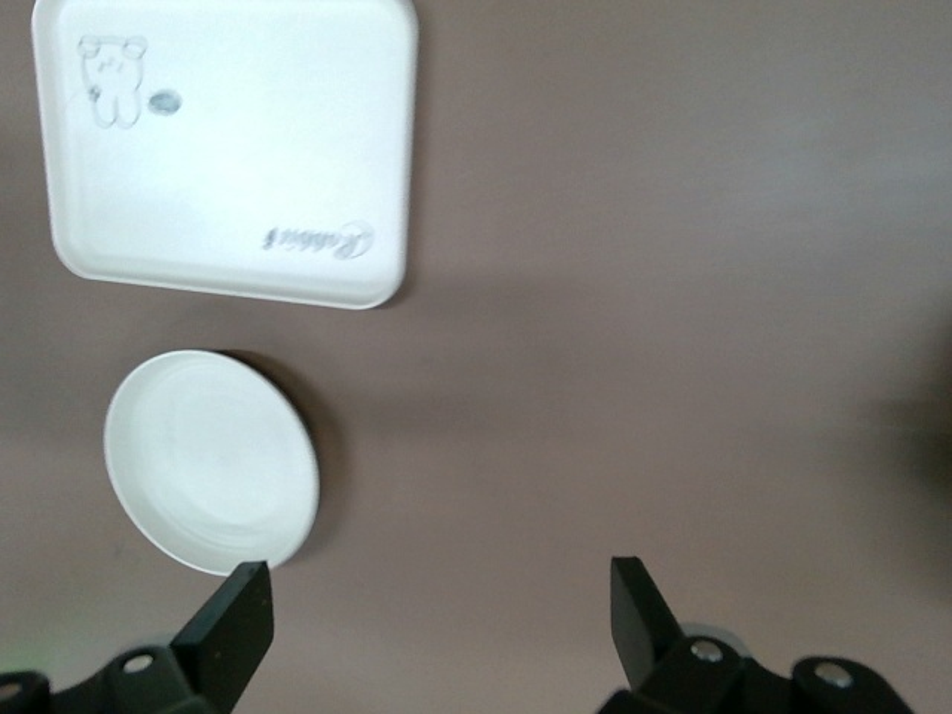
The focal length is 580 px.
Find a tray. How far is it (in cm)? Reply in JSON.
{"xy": [223, 150], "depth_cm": 42.7}
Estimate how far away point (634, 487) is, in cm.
42.8
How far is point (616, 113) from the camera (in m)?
0.38
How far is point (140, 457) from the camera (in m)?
0.51
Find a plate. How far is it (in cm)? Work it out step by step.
Position in the image: (208, 463)
Opposite edges: (145, 364), (279, 564)
Size in the image = √((279 - 145)² + (564 - 364)²) = 241 px
Physical size ≈ 20.1 cm
Depth = focal length · physical size / size in the image = 580 · 20.1 / 241 = 48.4 cm
